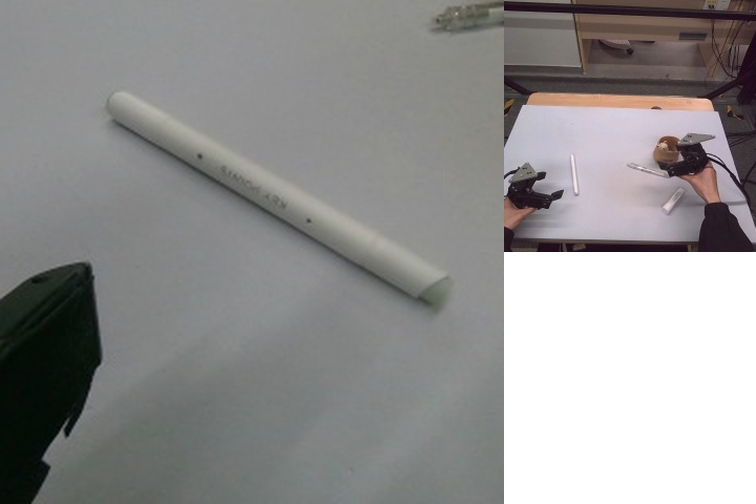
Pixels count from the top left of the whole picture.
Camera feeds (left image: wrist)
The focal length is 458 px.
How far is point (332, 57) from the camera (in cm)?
23.4
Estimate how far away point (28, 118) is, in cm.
18.2
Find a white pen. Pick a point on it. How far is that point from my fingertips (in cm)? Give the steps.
Where the fingertips would meet: at (298, 282), depth ≈ 11.4 cm
White pen: at (275, 200), depth ≈ 16.0 cm
Forward = object depth - fingertip depth = 16.0 - 11.4 = 4.6 cm
Right of the fingertips ≈ -0.4 cm
Down from the fingertips ≈ -2.6 cm
Straight-line distance = sqrt(forward^2 + right^2 + down^2) = sqrt(4.6^2 + (-0.4)^2 + (-2.6)^2) = 5.3 cm
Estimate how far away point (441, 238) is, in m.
0.171
